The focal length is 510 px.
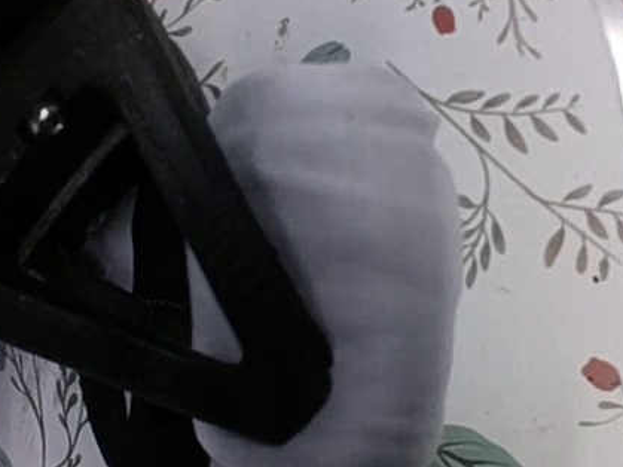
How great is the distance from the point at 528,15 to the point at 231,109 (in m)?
0.075

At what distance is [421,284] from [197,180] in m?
0.035

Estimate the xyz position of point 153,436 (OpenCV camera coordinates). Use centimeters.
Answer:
(-3.4, 4.3, 9.9)

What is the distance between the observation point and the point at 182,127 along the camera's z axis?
71mm

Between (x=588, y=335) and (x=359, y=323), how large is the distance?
54 millimetres

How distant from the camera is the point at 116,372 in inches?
2.94

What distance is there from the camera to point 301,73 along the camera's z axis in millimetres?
74

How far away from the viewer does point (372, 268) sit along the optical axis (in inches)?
2.70

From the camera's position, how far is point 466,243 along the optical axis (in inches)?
4.08

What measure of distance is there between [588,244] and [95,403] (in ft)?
0.449

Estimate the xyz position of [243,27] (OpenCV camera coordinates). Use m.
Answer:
(-0.020, -0.058, 0.135)

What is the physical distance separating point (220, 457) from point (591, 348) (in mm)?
74

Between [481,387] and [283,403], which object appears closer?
[283,403]

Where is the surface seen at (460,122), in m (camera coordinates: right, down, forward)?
(0.033, -0.025, 0.107)

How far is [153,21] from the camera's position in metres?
0.070

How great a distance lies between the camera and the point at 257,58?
131 mm

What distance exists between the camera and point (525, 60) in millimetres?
103

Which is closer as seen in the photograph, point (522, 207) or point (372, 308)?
point (372, 308)

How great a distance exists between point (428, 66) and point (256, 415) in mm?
85

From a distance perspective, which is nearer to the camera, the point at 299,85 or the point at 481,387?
the point at 299,85

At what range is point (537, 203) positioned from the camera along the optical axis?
0.323 feet
